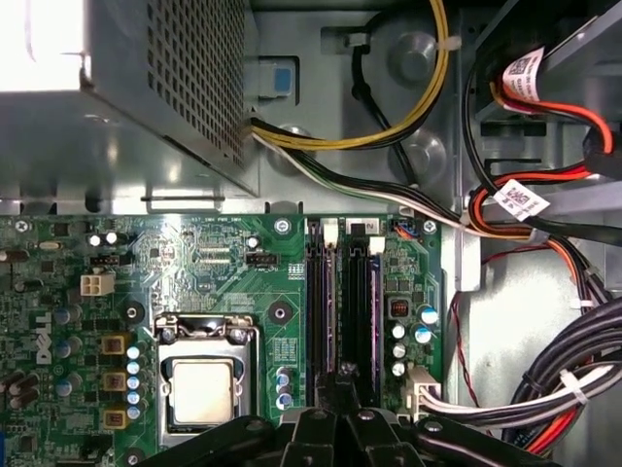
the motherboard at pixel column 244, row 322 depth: 19.1 centimeters
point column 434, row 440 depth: 9.3 centimeters
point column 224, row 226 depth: 19.3 centimeters
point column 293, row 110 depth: 20.3 centimeters
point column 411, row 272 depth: 19.1 centimeters
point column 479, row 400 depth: 20.4 centimeters
